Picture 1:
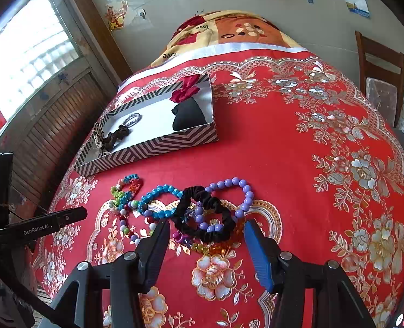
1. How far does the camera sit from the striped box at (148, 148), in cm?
26.4 cm
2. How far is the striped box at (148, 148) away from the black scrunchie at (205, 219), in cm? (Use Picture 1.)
15.1 cm
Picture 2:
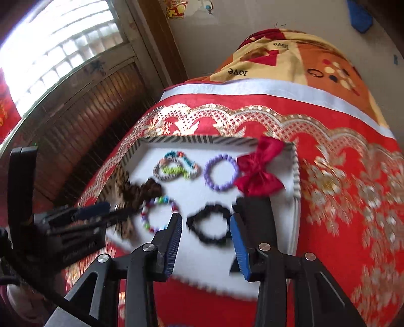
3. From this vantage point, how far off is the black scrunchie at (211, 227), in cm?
20.9 cm
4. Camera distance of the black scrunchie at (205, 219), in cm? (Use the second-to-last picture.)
18.1 cm
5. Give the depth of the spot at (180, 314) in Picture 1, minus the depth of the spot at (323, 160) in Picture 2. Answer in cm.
-10.4 cm
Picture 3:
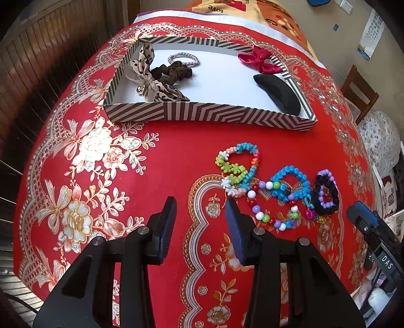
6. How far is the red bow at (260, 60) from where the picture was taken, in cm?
26.1 cm
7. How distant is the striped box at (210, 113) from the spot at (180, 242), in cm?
15.4 cm
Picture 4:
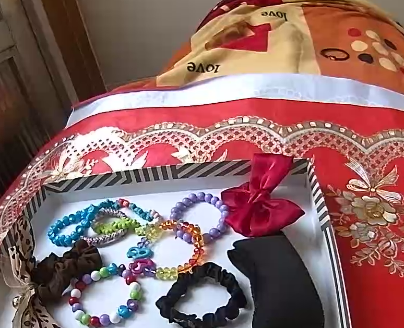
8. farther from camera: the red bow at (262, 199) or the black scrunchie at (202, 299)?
The red bow
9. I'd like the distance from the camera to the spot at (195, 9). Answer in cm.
71.9 cm
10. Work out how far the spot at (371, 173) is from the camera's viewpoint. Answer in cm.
35.3 cm
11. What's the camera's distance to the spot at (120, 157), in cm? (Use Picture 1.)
27.7 cm
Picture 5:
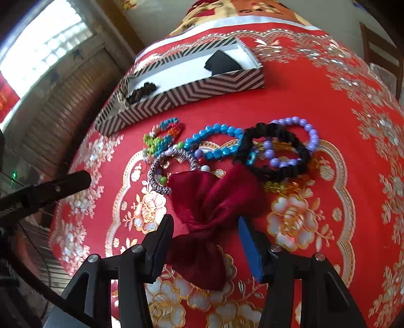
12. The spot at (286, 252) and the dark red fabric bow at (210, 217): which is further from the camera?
The dark red fabric bow at (210, 217)
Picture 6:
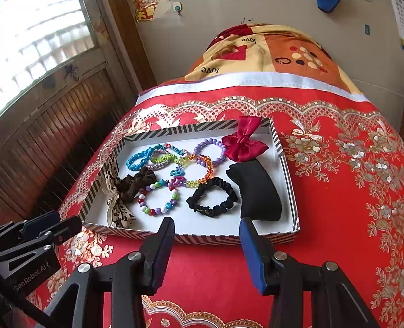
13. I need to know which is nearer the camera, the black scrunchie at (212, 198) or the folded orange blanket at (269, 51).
The black scrunchie
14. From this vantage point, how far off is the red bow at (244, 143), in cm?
28.4 cm
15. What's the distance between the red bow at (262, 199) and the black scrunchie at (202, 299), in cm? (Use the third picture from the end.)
10.8 cm
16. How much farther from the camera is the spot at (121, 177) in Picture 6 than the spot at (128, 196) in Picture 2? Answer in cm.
7.5 cm
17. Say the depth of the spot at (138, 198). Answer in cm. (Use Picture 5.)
18.0 cm
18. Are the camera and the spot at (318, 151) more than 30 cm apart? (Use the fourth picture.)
Yep
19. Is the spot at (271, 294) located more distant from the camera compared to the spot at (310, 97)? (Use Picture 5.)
Nope
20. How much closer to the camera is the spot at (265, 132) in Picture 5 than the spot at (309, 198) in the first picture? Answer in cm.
2.9 cm
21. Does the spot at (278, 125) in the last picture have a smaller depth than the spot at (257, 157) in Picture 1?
Nope
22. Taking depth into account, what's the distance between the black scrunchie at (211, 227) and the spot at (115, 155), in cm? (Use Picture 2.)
35.2 cm
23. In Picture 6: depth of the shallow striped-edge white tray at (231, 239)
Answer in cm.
17.6 cm
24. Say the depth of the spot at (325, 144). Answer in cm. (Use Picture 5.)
12.8 cm
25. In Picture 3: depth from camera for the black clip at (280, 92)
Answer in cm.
22.1 cm
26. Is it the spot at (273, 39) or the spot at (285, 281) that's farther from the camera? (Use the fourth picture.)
The spot at (273, 39)
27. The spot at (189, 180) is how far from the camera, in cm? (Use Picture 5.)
12.8 cm
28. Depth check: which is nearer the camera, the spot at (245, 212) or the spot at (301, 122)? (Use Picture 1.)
The spot at (245, 212)
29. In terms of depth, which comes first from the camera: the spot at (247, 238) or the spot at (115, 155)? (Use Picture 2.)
The spot at (247, 238)
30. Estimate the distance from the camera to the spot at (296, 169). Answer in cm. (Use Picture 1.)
18.6 cm
